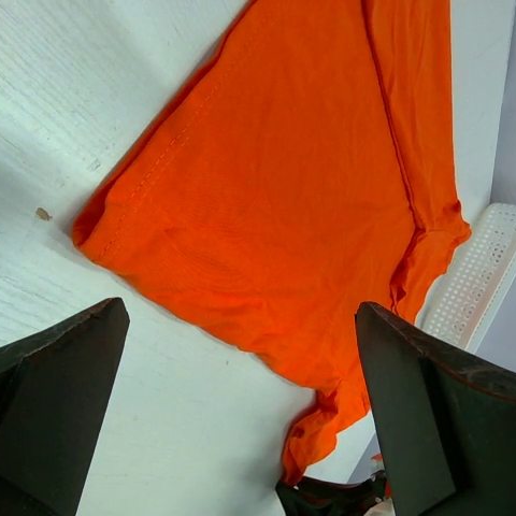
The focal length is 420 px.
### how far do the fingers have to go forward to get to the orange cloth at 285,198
5.2 in

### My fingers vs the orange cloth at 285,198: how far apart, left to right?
right by 1.0 in

